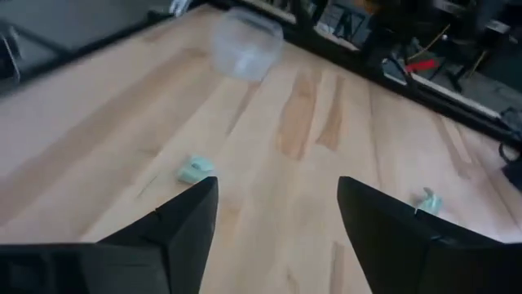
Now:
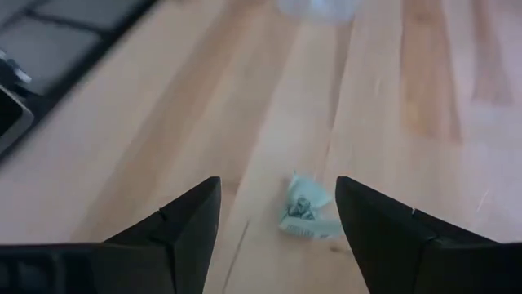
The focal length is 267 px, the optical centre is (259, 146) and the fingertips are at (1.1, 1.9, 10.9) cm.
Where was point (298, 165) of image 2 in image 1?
[199, 149]
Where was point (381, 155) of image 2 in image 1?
[251, 157]
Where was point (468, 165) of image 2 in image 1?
[300, 173]
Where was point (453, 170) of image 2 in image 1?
[291, 173]
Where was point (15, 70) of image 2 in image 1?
[18, 45]
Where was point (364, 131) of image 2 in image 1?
[246, 142]
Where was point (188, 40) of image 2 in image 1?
[144, 67]
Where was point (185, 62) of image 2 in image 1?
[138, 80]
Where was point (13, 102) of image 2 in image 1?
[11, 63]
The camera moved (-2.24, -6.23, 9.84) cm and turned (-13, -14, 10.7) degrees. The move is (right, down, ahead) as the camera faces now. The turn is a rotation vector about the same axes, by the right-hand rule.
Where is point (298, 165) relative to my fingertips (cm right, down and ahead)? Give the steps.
Same point in image 1: (199, 149)
Lens distortion: small
Corrected for the turn = (199, 149) rotated by (13, 14, -10.7) degrees = (260, 93)
Parallax in y = 93 − 165 = -72 px
Pixels from centre = 93 − 146 = -53 px
Depth = (focal length × move down − pixels from centre × move ahead) ÷ parallax = (267 × (-6.23) − (-53) × 9.84) ÷ (-72) = (-1663.41 − (-521.52)) ÷ (-72) = -1141.89 ÷ (-72) = 15.9 cm
Right of the camera = (x − centre x) × depth ÷ focal length = (298 − 259) × 15.9 ÷ 267 = 2.3 cm
Down from the camera = (y − centre y) × depth ÷ focal length = (165 − 146) × 15.9 ÷ 267 = 1.1 cm
From the fingertips = (right, down, depth) − fingertips = (2.3, 1.1, 15.9) − (1.1, 1.9, 10.9) = (1.2, -0.8, 5.0) cm
Between the fingers? no
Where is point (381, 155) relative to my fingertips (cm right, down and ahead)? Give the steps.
Same point in image 1: (251, 157)
Lens distortion: small
Corrected for the turn = (251, 157) rotated by (13, 14, -10.7) degrees = (314, 90)
Parallax in x = 314 − 381 = -67 px
Pixels from centre = 314 − 259 = 55 px
Depth = (focal length × move right − pixels from centre × move ahead) ÷ parallax = (267 × (-2.24) − 55 × 9.84) ÷ (-67) = (-598.08 − 541.2) ÷ (-67) = -1139.28 ÷ (-67) = 17.0 cm
Right of the camera = (x − centre x) × depth ÷ focal length = (381 − 259) × 17.0 ÷ 267 = 7.8 cm
Down from the camera = (y − centre y) × depth ÷ focal length = (155 − 146) × 17.0 ÷ 267 = 0.6 cm
From the fingertips = (right, down, depth) − fingertips = (7.8, 0.6, 17.0) − (1.1, 1.9, 10.9) = (6.7, -1.3, 6.1) cm
Between the fingers? no
